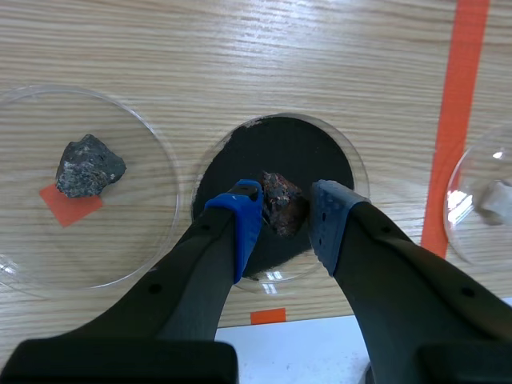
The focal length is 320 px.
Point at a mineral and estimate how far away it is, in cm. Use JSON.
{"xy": [280, 201], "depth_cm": 14.7}
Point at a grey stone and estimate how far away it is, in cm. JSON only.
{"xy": [90, 166], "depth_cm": 12.3}
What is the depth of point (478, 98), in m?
0.179
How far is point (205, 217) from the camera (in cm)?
11.0
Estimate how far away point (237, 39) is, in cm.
14.6
